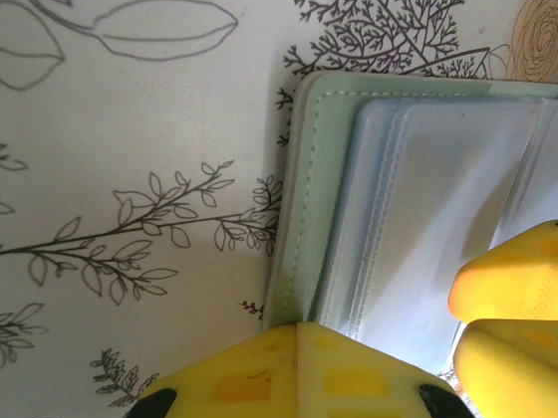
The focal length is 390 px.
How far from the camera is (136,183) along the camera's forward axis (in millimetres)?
61

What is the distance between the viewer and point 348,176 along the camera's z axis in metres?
0.08

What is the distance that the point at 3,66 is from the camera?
47 millimetres

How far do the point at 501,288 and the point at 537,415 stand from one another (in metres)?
0.04

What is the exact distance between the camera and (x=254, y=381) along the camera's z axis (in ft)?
0.23

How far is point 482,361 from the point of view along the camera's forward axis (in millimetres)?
78

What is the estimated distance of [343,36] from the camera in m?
0.07

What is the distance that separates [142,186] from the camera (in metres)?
0.06

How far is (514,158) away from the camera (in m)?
0.12

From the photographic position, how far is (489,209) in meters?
0.12

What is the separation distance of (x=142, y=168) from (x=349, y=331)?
0.232 ft

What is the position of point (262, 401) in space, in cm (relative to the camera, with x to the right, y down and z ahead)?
(-0.3, 3.1, 6.2)

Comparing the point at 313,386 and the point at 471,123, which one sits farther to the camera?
the point at 471,123

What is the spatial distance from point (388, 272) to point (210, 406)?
5.9 cm

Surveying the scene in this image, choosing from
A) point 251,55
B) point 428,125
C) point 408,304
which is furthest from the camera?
point 408,304

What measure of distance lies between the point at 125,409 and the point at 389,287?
69 millimetres

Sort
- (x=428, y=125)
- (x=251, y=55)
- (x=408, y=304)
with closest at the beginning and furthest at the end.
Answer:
(x=251, y=55) < (x=428, y=125) < (x=408, y=304)

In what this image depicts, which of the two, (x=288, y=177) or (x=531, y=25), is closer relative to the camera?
(x=288, y=177)

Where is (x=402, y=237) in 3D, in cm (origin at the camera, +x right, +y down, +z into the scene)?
(3.2, 0.7, 9.9)

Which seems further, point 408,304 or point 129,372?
point 408,304

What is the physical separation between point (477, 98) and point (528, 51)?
2.8 cm

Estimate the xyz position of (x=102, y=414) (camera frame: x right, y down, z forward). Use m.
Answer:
(-0.034, 0.040, 0.076)
